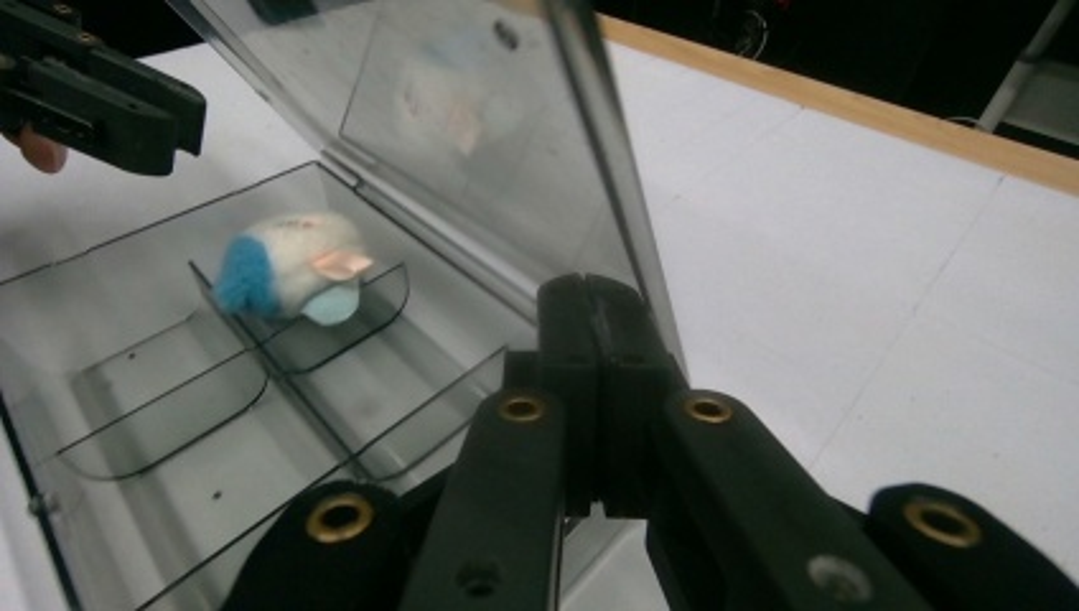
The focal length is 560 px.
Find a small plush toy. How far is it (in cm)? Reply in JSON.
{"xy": [293, 266], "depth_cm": 18.5}
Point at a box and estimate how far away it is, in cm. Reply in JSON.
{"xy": [189, 411], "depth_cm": 19.1}
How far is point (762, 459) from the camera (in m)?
0.060
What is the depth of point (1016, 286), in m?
0.248
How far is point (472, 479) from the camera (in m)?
0.058
